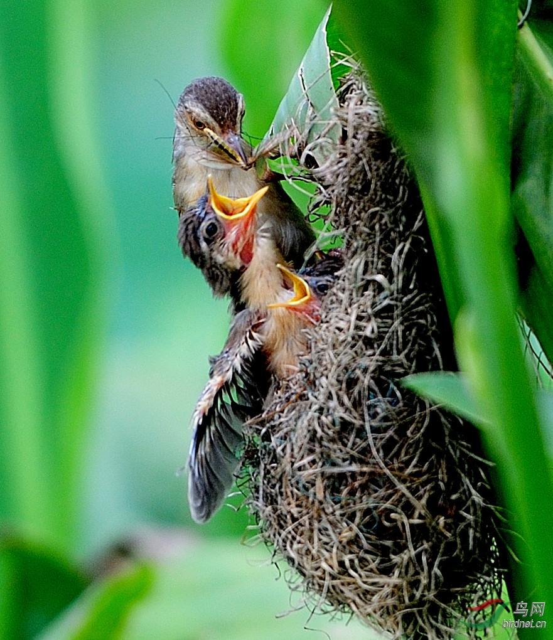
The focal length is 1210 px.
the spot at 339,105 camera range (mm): 285
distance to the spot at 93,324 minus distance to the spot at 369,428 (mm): 137
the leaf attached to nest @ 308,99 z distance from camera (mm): 284
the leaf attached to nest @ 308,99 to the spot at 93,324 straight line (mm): 158
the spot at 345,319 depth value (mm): 285
